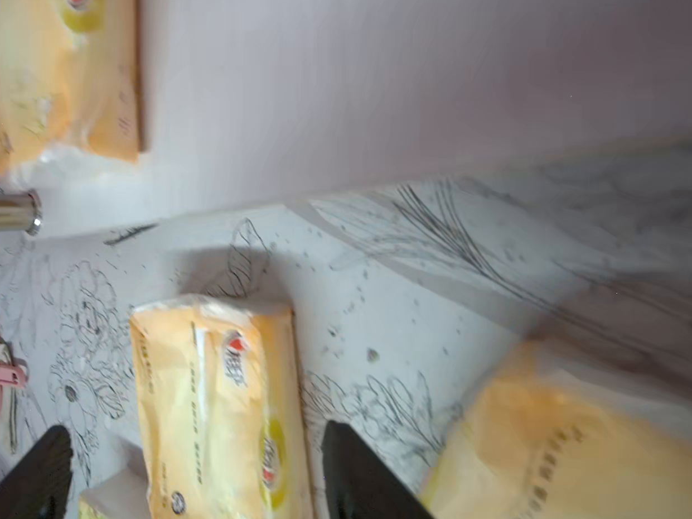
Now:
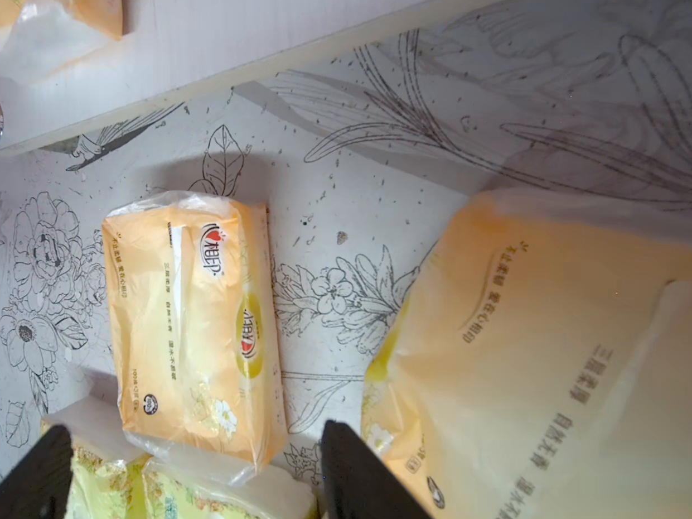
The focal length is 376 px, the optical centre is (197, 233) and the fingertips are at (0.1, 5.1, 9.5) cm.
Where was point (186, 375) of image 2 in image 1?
[211, 483]
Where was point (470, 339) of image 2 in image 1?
out of view
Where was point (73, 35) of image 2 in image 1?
[91, 162]
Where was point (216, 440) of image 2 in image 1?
out of view
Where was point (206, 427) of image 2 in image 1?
out of view
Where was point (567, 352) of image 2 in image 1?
out of view
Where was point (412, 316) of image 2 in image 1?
[443, 491]
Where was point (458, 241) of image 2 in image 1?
[498, 415]
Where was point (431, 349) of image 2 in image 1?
out of view
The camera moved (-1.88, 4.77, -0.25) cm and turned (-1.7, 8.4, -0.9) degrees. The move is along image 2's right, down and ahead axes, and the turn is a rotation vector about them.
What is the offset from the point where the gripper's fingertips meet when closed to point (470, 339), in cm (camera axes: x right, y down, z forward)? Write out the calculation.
Match in image 1: out of view, so can't triangulate
Estimated depth ~ 12.8 cm
Right of the camera ~ 9.3 cm
Down from the camera ~ 3.4 cm
Offset = (right, down, depth) - fingertips = (9.3, 3.4, 12.8) - (0.1, 5.1, 9.5) = (9.2, -1.7, 3.3) cm
Between the fingers? no
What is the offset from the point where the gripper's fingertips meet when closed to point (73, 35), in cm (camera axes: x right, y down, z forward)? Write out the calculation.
Match in image 1: (91, 162)
Lens distortion: small
Without the rotation = (91, 162) rotated by (1.7, -8.4, 0.9) degrees = (29, 144)
Disparity in y = 144 - 35 = 109 px
Pixels from centre = 144 - 233 = -89 px
Depth = (focal length * move down - pixels from centre * move ahead) / disparity = (376 * 4.77 - (-89) * (-0.25)) / 109 = (1793.52 - 22.25) / 109 = 1771.27 / 109 = 16.3 cm
Right of the camera ~ -5.3 cm
Down from the camera ~ -7.9 cm
Offset = (right, down, depth) - fingertips = (-5.3, -7.9, 16.3) - (0.1, 5.1, 9.5) = (-5.4, -13.0, 6.8) cm
Between the fingers? no
